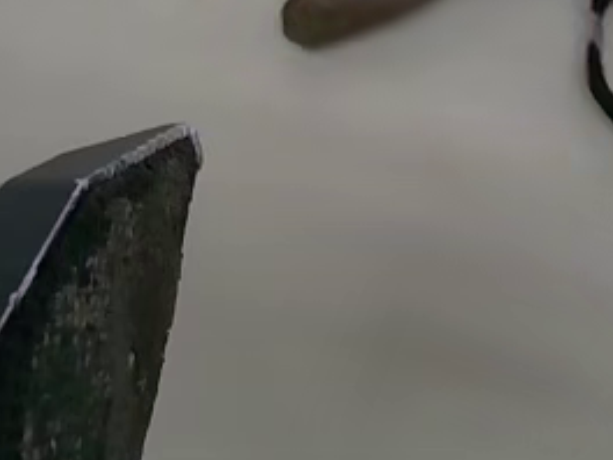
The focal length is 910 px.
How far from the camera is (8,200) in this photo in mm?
75

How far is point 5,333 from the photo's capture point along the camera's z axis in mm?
64

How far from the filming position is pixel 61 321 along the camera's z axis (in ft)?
0.23

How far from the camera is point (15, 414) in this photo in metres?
0.07

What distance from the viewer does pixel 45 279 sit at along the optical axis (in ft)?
0.23

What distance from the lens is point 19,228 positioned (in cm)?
7.2

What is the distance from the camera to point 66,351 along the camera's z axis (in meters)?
0.07

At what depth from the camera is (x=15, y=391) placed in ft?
0.21
